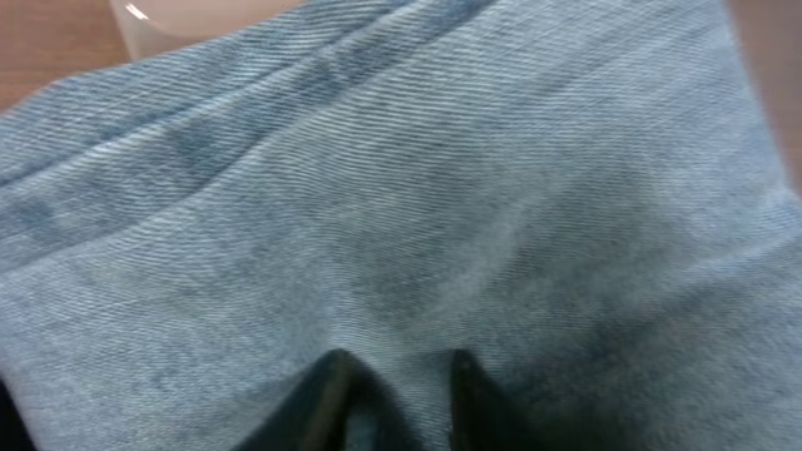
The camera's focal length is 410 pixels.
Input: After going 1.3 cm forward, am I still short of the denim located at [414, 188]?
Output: yes
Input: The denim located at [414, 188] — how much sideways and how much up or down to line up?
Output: right 0.4 cm and up 3.4 cm
